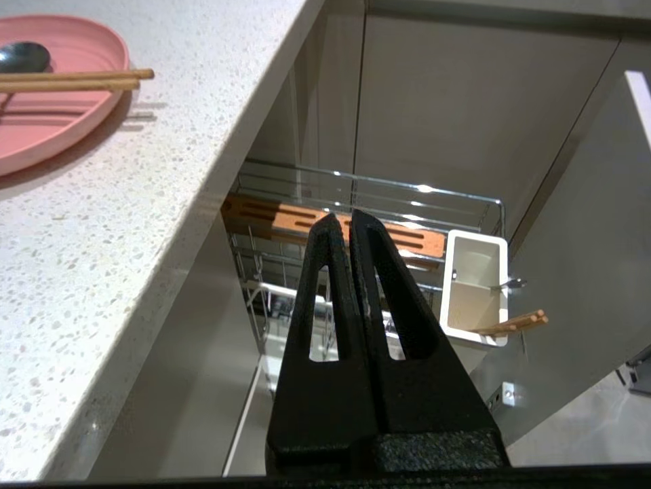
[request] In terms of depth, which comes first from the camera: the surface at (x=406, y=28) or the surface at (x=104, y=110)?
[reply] The surface at (x=104, y=110).
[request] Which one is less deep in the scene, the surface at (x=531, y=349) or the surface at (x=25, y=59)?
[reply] The surface at (x=25, y=59).
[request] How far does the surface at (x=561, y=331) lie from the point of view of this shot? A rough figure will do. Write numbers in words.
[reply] Fifty-five centimetres.
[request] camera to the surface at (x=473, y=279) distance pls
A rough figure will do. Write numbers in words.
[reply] Sixty-two centimetres.
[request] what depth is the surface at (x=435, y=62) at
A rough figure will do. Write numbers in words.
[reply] Sixty-two centimetres.
